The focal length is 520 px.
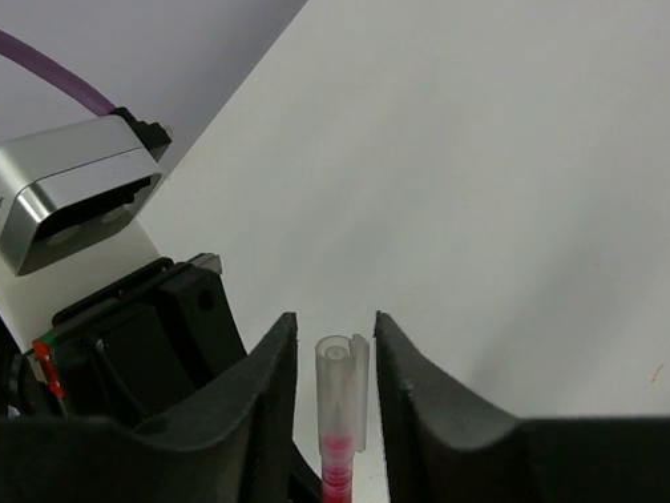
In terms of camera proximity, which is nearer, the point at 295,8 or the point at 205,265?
the point at 205,265

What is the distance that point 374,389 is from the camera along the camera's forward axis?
1.329ft

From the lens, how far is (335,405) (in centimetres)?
14.7

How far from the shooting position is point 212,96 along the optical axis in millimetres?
672

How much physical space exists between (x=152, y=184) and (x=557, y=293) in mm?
303

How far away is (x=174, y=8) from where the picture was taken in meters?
0.59

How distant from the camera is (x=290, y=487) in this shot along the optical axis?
18.0cm

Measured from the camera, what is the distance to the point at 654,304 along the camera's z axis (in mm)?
336

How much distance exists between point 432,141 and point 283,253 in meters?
0.17

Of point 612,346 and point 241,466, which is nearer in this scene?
point 241,466

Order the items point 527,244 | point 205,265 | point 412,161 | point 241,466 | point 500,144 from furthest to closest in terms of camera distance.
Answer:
point 412,161, point 500,144, point 527,244, point 205,265, point 241,466

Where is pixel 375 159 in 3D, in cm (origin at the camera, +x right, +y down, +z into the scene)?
(3.8, -8.7, 49.0)

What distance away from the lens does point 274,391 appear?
9.5 cm

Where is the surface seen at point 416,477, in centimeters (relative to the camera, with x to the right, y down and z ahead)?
(1.1, 2.9, 6.6)

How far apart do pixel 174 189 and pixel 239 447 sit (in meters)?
0.58

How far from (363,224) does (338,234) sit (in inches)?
1.01

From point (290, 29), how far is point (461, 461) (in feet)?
2.13

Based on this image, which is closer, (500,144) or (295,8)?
(500,144)

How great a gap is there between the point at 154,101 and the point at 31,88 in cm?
13.4

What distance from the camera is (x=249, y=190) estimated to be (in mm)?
551

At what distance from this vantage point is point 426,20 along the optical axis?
0.53m

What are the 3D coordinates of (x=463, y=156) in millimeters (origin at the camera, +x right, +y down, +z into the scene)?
(111, -82, 447)

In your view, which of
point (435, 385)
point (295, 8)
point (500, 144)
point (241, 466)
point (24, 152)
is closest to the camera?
point (241, 466)
